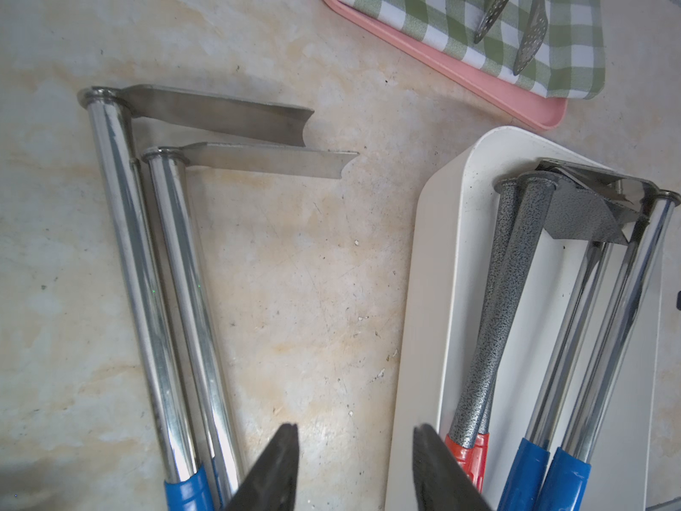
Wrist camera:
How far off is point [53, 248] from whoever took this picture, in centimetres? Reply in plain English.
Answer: The distance from the camera to point [53, 248] is 18.9 centimetres.
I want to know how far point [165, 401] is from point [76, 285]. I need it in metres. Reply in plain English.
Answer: A straight line from point [165, 401] to point [76, 285] would be 0.094 metres long.
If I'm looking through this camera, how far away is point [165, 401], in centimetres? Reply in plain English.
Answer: Looking through the camera, point [165, 401] is about 18.7 centimetres away.
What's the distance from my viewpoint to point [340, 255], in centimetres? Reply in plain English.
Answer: The z-distance from the camera to point [340, 255] is 25.4 centimetres.
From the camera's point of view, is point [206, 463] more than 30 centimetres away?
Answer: no
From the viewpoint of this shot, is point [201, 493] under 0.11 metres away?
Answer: no
